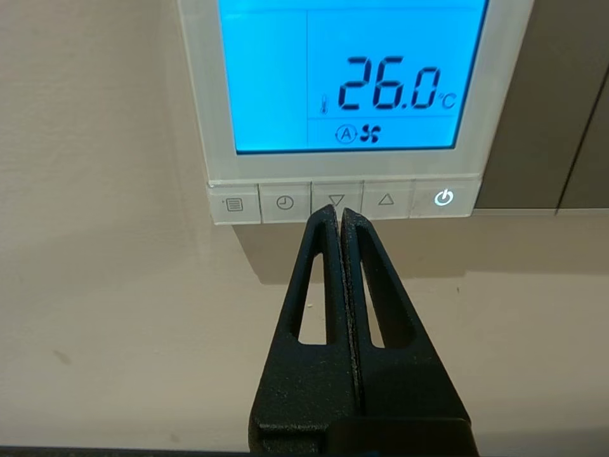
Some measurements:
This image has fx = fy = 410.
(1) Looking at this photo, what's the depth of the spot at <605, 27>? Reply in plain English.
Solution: Somewhere near 0.11 m.
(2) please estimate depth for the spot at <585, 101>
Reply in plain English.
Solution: It's roughly 0.12 m from the lens.
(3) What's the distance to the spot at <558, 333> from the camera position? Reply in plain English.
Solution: Around 0.21 m.
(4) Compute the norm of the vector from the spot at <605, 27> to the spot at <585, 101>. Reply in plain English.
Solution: Looks like 0.02 m.
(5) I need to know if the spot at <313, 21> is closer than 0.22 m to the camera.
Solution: yes
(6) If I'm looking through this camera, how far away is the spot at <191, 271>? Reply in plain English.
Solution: About 0.17 m from the camera.
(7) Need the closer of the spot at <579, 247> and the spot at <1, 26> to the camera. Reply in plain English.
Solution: The spot at <1, 26>.
